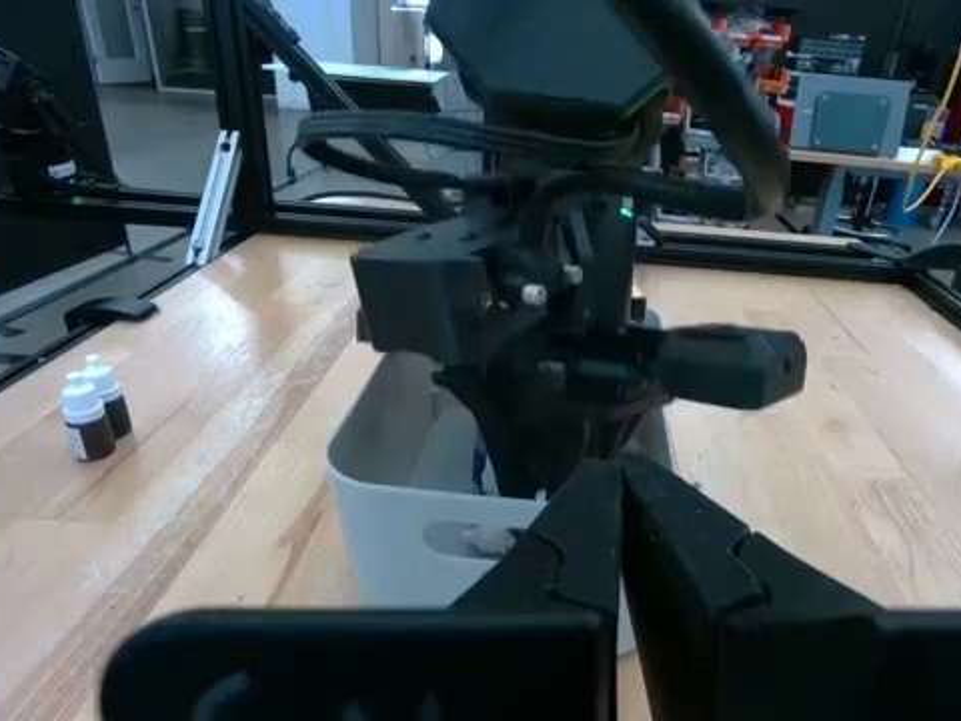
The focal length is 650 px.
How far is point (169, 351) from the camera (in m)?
0.463
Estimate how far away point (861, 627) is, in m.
0.037
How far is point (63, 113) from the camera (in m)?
0.689
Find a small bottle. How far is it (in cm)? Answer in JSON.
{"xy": [91, 437], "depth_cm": 34.4}
